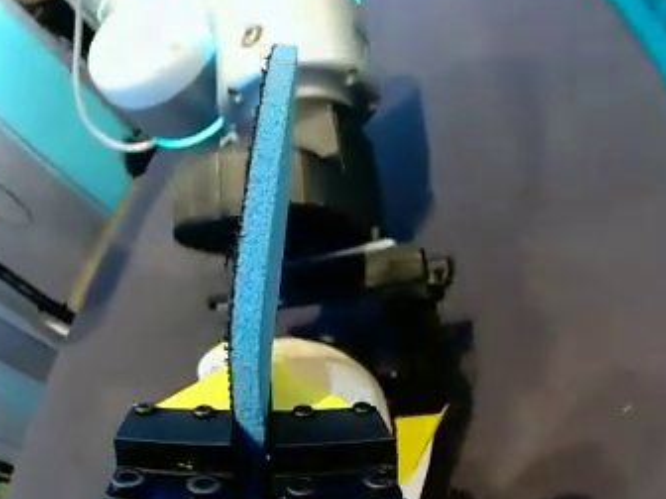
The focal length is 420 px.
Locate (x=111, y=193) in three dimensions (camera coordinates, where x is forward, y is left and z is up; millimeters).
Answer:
(2359, 1389, 346)

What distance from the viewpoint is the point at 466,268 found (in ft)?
0.839

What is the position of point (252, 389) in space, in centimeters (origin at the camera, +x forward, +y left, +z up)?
(8.4, 1.6, -3.0)

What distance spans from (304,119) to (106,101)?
2665 mm

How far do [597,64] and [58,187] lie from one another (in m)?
2.545

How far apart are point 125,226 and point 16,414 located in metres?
0.457

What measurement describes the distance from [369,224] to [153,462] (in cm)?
14.5

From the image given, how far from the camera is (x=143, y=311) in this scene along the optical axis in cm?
38.6

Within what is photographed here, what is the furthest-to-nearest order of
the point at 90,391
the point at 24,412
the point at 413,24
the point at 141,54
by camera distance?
1. the point at 24,412
2. the point at 413,24
3. the point at 90,391
4. the point at 141,54

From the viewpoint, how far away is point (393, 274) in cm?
18.1

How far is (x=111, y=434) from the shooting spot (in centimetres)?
31.0

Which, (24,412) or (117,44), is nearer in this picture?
(117,44)

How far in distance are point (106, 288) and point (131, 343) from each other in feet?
0.386

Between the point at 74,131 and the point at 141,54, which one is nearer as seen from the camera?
the point at 141,54

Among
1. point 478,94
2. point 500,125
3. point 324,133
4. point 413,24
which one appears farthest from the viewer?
point 413,24

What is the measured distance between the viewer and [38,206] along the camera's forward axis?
1933 millimetres

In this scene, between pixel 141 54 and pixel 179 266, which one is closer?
pixel 141 54

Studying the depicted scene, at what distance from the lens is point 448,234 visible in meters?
0.276

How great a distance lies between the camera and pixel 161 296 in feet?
1.270

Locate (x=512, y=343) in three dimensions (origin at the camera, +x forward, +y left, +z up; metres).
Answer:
(0.217, -0.102, -0.053)

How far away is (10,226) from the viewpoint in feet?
5.854

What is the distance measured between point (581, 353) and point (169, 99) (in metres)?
0.311

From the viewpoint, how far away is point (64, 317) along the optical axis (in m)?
1.076
